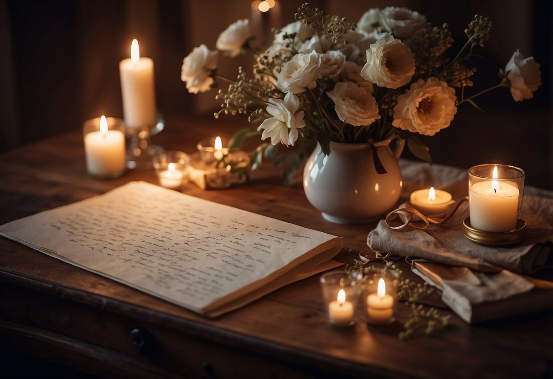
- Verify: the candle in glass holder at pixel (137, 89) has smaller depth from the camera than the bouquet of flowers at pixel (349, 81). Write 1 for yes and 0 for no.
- 0
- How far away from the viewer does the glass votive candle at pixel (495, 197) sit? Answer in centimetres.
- 104.2 cm
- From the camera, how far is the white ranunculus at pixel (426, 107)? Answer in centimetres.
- 107.6 cm
